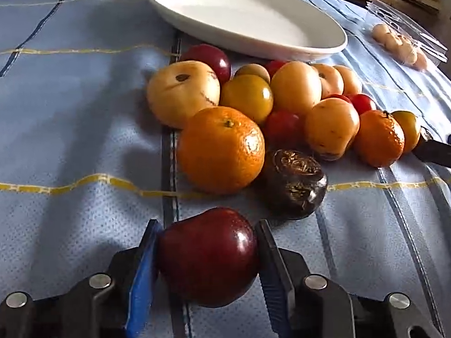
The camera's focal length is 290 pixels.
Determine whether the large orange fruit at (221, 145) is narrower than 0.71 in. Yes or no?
No.

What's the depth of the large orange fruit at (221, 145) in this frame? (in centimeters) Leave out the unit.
13.5

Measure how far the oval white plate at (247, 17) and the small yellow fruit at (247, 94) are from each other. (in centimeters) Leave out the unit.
23.2

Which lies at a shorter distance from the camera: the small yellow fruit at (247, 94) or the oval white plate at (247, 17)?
small yellow fruit

